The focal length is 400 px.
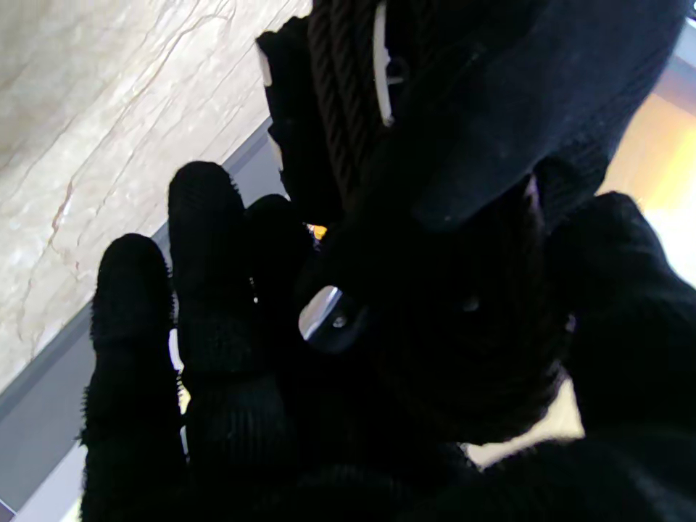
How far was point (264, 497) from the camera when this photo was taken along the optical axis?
66 millimetres

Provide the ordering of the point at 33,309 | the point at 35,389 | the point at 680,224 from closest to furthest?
the point at 33,309, the point at 35,389, the point at 680,224

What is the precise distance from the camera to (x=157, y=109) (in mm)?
283

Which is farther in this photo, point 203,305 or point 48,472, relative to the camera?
point 48,472

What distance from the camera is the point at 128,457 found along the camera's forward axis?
0.077 m

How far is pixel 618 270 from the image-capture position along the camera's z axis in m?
0.076

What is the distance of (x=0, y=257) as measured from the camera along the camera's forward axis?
228 millimetres

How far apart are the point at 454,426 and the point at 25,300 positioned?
0.329 metres

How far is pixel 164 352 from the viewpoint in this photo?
3.56 inches

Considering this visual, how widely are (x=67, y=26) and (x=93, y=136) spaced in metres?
0.076

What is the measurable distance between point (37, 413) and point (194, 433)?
37.2cm

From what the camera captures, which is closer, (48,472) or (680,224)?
(48,472)

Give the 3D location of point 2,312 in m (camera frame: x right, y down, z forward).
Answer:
(-0.249, 0.037, 0.265)

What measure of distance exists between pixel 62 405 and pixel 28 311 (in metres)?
0.103

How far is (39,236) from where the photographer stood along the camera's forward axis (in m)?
0.251

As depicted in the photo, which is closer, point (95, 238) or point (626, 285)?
point (626, 285)

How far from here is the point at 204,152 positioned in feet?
1.347

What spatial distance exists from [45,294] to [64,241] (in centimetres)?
5.7

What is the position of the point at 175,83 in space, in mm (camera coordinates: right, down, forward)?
(-128, -132, 283)

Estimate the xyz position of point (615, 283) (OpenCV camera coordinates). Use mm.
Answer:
(48, 4, 74)

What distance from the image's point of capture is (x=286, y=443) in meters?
0.078

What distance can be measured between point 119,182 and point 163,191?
0.084 meters

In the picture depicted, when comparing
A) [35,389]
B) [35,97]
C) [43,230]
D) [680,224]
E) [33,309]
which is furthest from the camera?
[680,224]
